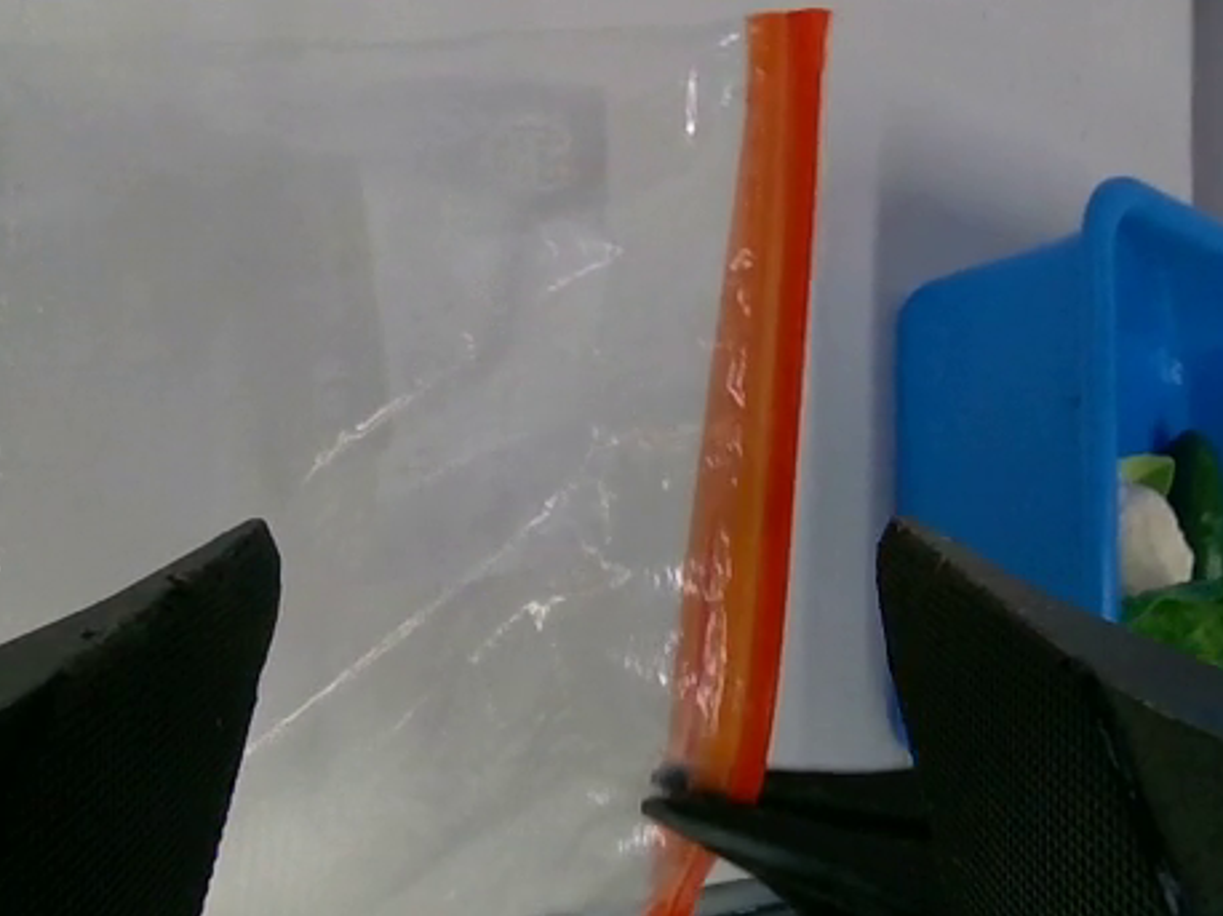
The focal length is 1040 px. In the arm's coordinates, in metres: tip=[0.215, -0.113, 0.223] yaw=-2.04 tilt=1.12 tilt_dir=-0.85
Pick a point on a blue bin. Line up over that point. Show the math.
Blue bin: at (1032, 412)
Where the gripper would land: (157, 518)
Gap right in the picture ≈ 0.354 m
Gap up in the picture ≈ 0.043 m
Picture right, in the arm's axes = (cos(yaw), sin(yaw)) = (cos(-2.04), sin(-2.04)) = (-0.452, -0.892)
Picture up, in the arm's axes = (-sin(yaw), cos(yaw)) = (0.892, -0.452)
Move = gap right × picture right + gap up × picture up = 0.354 × (-0.452, -0.892) + 0.043 × (0.892, -0.452) = (-0.122, -0.335) m
New position = tip + move = (0.215, -0.113) + (-0.122, -0.335) = (0.093, -0.448) m
Length of the move = √((-0.122)² + (-0.335)²) = 0.357 m
Lined up before the move (within 0.02 m)? 0.357 ≥ 0.02, so no
